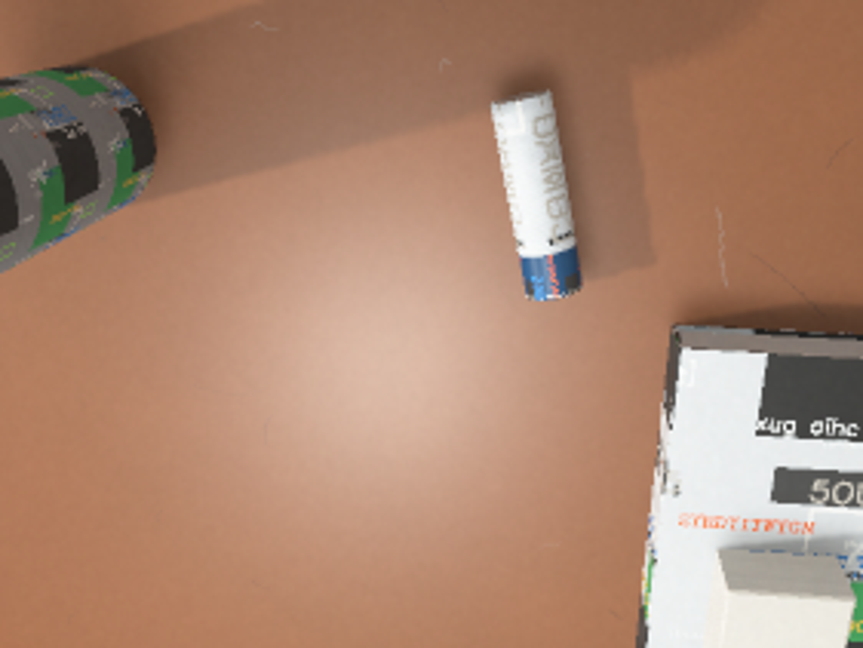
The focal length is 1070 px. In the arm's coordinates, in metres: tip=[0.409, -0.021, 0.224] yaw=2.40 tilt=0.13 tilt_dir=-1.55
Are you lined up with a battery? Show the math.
Battery: pixel (538, 195)
Where the gripper would land: (525, 162)
Gap right in the image ≈ 0.004 m
Gap up in the image ≈ -0.011 m
Image right, in the arm's axes = (cos(yaw), sin(yaw)) = (cos(2.40), sin(2.40)) = (-0.737, 0.675)
Image up, in the arm's axes = (-sin(yaw), cos(yaw)) = (-0.675, -0.737)
Move = gap right × image right + gap up × image up = 0.004 × (-0.737, 0.675) + (-0.011) × (-0.675, -0.737) = (0.004, 0.011) m
New position = tip + move = (0.409, -0.021) + (0.004, 0.011) = (0.413, -0.010) m
Length of the move = √(0.004² + 0.011²) = 0.012 m
Lined up (within 0.02 m)? 0.012 < 0.02, so yes
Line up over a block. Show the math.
Block: pixel (778, 621)
Where the gripper would land: (525, 162)
Gap right in the image ≈ 0.099 m
Gap up in the image ≈ -0.151 m
Image right, in the arm's axes = (cos(yaw), sin(yaw)) = (cos(2.40), sin(2.40)) = (-0.737, 0.675)
Image up, in the arm's axes = (-sin(yaw), cos(yaw)) = (-0.675, -0.737)
Move = gap right × image right + gap up × image up = 0.099 × (-0.737, 0.675) + (-0.151) × (-0.675, -0.737) = (0.029, 0.178) m
New position = tip + move = (0.409, -0.021) + (0.029, 0.178) = (0.438, 0.157) m
Length of the move = √(0.029² + 0.178²) = 0.180 m
Lined up to begin with (within 0.02 m)? 0.180 ≥ 0.02, so no
